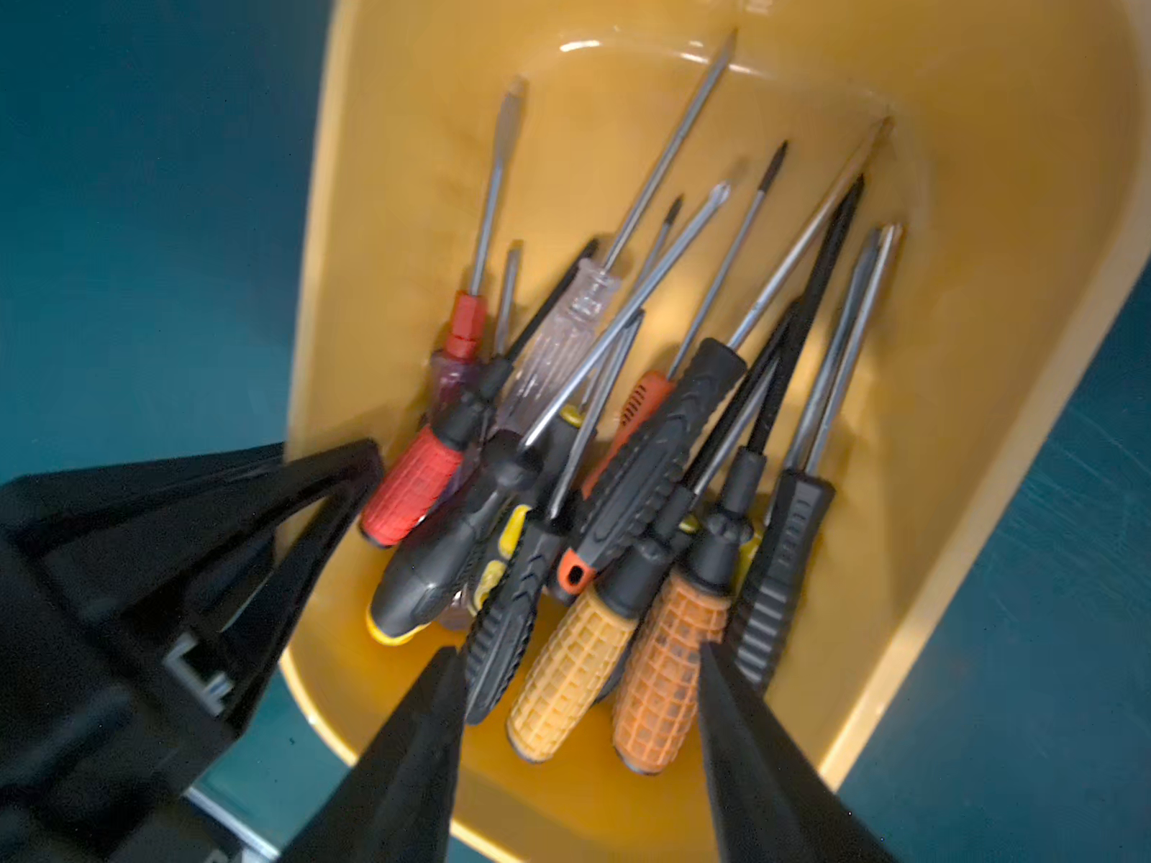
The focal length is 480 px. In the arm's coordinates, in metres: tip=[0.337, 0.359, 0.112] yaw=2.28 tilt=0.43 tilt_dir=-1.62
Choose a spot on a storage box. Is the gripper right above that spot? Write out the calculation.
Storage box: pixel (946, 436)
Spot straight below the gripper: (626, 568)
Error right in the picture ≈ 0.072 m
Error up in the picture ≈ 0.045 m
Picture right, in the arm's axes = (cos(yaw), sin(yaw)) = (cos(2.28), sin(2.28)) = (-0.651, 0.759)
Picture up, in the arm's axes = (-sin(yaw), cos(yaw)) = (-0.759, -0.651)
Move = error right × picture right + error up × picture up = 0.072 × (-0.651, 0.759) + 0.045 × (-0.759, -0.651) = (-0.081, 0.025) m
Goal = tip + move = (0.337, 0.359) + (-0.081, 0.025) = (0.256, 0.384) m
Length of the move = √((-0.081)² + 0.025²) = 0.085 m
Lined up (within 0.02 m)? 0.085 ≥ 0.02, so no
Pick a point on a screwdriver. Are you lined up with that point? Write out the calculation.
Screwdriver: pixel (764, 615)
Spot straight below the gripper: (626, 568)
Error right in the picture ≈ 0.039 m
Error up in the picture ≈ -0.010 m
Picture right, in the arm's axes = (cos(yaw), sin(yaw)) = (cos(2.28), sin(2.28)) = (-0.651, 0.759)
Picture up, in the arm's axes = (-sin(yaw), cos(yaw)) = (-0.759, -0.651)
Move = error right × picture right + error up × picture up = 0.039 × (-0.651, 0.759) + (-0.010) × (-0.759, -0.651) = (-0.018, 0.036) m
Goal = tip + move = (0.337, 0.359) + (-0.018, 0.036) = (0.319, 0.395) m
Length of the move = √((-0.018)² + 0.036²) = 0.040 m
Lined up (within 0.02 m)? 0.040 ≥ 0.02, so no
